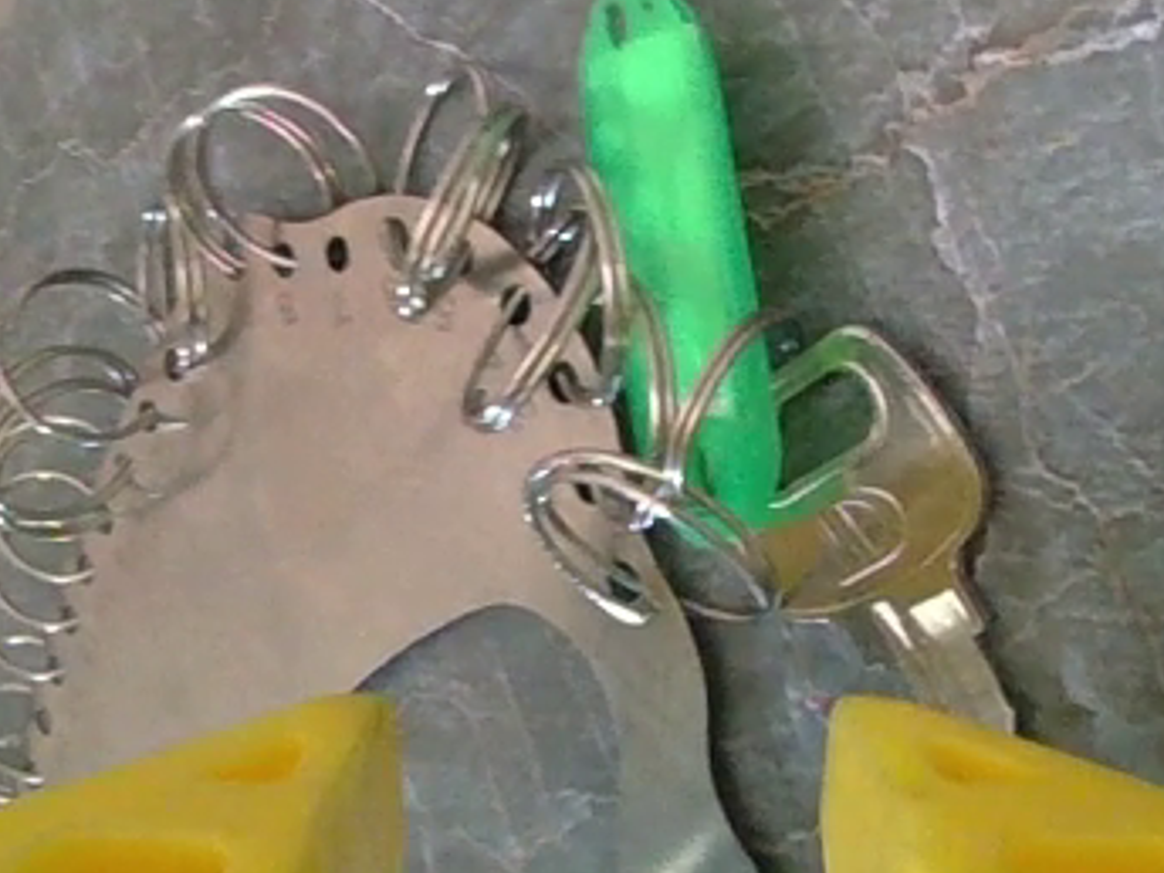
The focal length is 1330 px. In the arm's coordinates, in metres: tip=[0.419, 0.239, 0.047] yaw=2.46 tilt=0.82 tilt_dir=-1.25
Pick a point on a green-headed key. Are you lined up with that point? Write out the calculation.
Green-headed key: at (675, 221)
Where the gripper would land if lowered straight down: (823, 661)
Offset right in the picture ≈ -0.007 m
Offset up in the picture ≈ 0.038 m
Picture right, in the arm's axes = (cos(yaw), sin(yaw)) = (cos(2.46), sin(2.46)) = (-0.777, 0.630)
Picture up, in the arm's axes = (-sin(yaw), cos(yaw)) = (-0.630, -0.777)
Move = offset right × picture right + offset up × picture up = -0.007 × (-0.777, 0.630) + 0.038 × (-0.630, -0.777) = (-0.019, -0.034) m
New position = tip + move = (0.419, 0.239) + (-0.019, -0.034) = (0.400, 0.205) m
Distance to move = √((-0.019)² + (-0.034)²) = 0.039 m
Lined up (within 0.02 m)? 0.039 ≥ 0.02, so no
